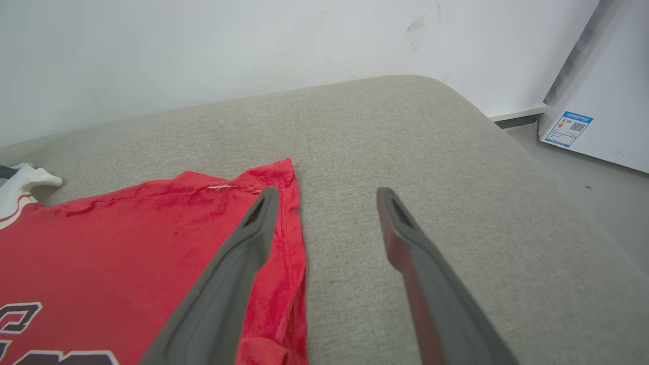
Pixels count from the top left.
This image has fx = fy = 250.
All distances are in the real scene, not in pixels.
What's the as-the-crow-flies distance from the spot at (x=322, y=330) to the spot at (x=261, y=133)? Don't use digits.
nine inches
how far away is the spot at (x=206, y=102) from the camera in this shot
Don't use digits.
twenty-three inches
Work out how far the spot at (x=147, y=173) is from the camera's viewpoint. Don't use digits.
eleven inches
Estimate depth: the spot at (x=445, y=64). Don't use digits.
twenty-six inches
how far away is the spot at (x=144, y=177) from the spot at (x=445, y=64)
Don't use digits.
twenty-eight inches
Quick one: depth of the spot at (x=261, y=133)? Don't use digits.
thirteen inches
i need the depth for the spot at (x=322, y=330)
Don't use digits.
seven inches
Which lies at a shorter distance from the camera: the spot at (x=144, y=177) or the spot at (x=438, y=78)?
the spot at (x=144, y=177)
